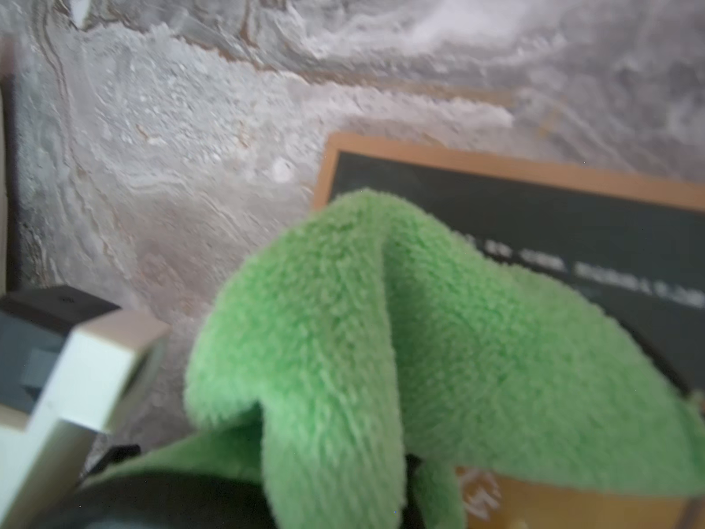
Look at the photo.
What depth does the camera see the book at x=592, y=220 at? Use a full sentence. The camera is separated from the book at x=592, y=220 by 97 millimeters.
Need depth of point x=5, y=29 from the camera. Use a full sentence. The distance between the lens and point x=5, y=29 is 199 millimeters.
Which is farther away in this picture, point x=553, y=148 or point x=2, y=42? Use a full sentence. In terms of distance to the camera, between point x=553, y=148 and point x=2, y=42 the larger belongs to point x=2, y=42.
